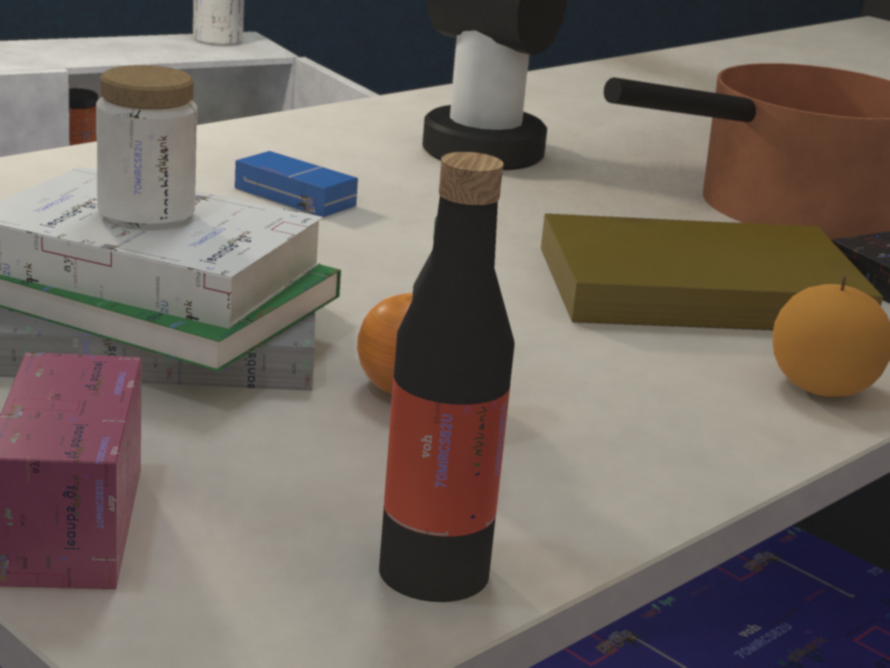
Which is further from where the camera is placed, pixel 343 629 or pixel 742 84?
pixel 742 84

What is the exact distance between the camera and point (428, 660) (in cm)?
76.3

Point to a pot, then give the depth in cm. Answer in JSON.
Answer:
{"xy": [788, 145], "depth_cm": 138.5}

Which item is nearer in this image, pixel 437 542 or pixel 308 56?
pixel 437 542

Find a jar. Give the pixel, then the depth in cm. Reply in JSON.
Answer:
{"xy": [146, 146], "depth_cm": 100.9}

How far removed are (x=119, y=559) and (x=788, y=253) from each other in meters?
0.67

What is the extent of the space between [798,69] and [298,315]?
70.8 centimetres

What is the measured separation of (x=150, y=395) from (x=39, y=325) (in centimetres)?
8.8

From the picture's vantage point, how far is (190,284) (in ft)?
3.23

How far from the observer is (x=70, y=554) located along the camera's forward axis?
78.6 centimetres

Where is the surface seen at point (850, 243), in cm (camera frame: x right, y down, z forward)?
(34.3, -7.6, 131.1)

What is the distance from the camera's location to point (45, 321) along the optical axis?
1024 mm

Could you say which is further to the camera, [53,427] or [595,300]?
[595,300]

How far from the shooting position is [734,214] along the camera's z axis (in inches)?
56.72

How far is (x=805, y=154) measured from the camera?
4.532ft

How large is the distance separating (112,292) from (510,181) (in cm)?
57.3

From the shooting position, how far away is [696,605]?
2.50 metres

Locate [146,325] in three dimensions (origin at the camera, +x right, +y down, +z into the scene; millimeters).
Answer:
(-191, -5, 990)

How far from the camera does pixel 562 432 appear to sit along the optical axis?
1.01m
